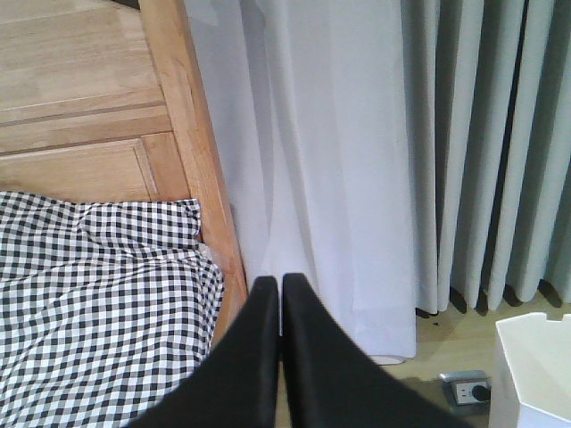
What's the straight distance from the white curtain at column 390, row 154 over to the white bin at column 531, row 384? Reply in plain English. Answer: Estimated: 48.9 cm.
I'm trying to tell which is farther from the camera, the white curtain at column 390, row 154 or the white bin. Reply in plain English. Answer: The white curtain is deeper.
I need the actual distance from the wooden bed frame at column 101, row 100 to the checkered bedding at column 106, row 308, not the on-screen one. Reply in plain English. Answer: That's roughly 37.5 cm.
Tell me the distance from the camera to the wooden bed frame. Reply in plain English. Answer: It's 82.3 cm away.
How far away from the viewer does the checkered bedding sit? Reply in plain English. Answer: Depth: 73.3 cm.
